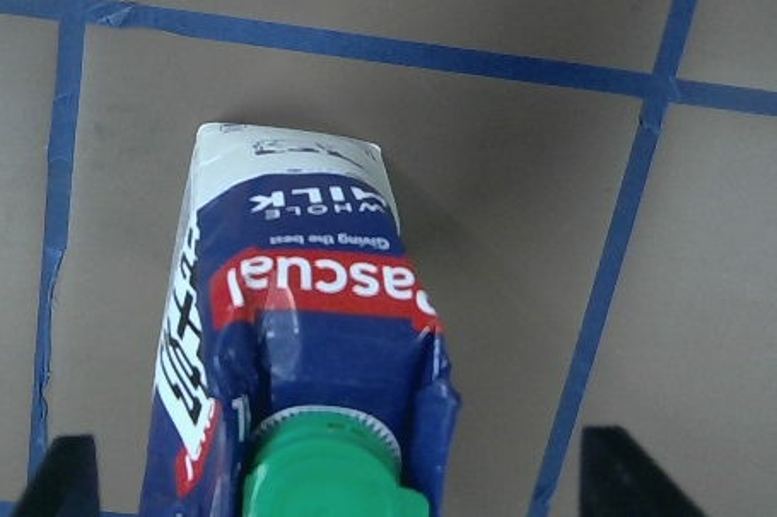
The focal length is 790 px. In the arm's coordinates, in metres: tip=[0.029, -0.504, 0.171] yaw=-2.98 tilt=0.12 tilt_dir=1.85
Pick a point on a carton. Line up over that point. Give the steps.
Carton: pixel (296, 333)
Going straight down, the gripper lands at: (333, 447)
Error right in the picture ≈ -0.006 m
Error up in the picture ≈ 0.022 m
Picture right, in the arm's axes = (cos(yaw), sin(yaw)) = (cos(-2.98), sin(-2.98)) = (-0.987, -0.161)
Picture up, in the arm's axes = (-sin(yaw), cos(yaw)) = (0.161, -0.987)
Move = error right × picture right + error up × picture up = -0.006 × (-0.987, -0.161) + 0.022 × (0.161, -0.987) = (0.009, -0.021) m
New position = tip + move = (0.029, -0.504) + (0.009, -0.021) = (0.038, -0.525) m
Distance to move = √(0.009² + (-0.021)²) = 0.023 m
Lined up before the move (within 0.02 m)? 0.023 ≥ 0.02, so no
